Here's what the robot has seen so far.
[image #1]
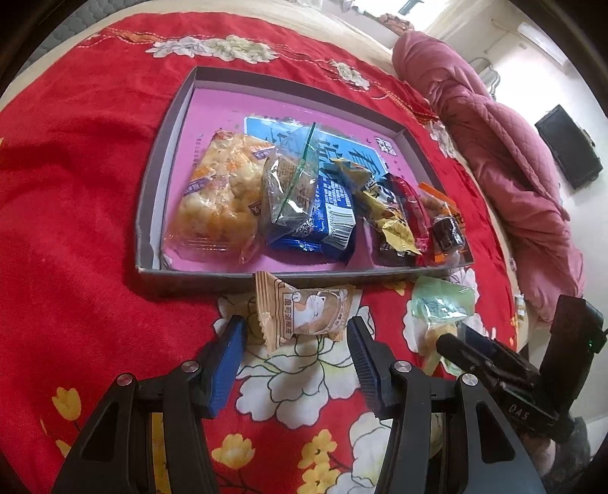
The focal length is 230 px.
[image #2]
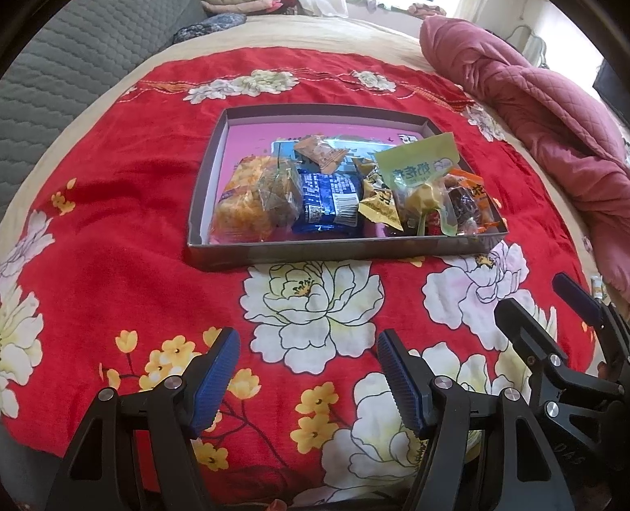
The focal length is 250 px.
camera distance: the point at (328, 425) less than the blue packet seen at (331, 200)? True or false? True.
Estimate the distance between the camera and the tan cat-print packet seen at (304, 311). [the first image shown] Roughly 10.7cm.
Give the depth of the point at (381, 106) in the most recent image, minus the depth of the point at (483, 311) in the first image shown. 12.7cm.
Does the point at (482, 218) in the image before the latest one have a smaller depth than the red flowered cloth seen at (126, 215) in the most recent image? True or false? False.
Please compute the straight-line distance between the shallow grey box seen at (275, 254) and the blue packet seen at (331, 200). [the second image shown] Roughly 6.5cm.
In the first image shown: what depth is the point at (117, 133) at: Roughly 12.0cm.
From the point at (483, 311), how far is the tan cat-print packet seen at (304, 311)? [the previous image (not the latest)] Roughly 27.0cm.
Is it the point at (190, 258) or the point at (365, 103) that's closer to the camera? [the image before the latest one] The point at (190, 258).
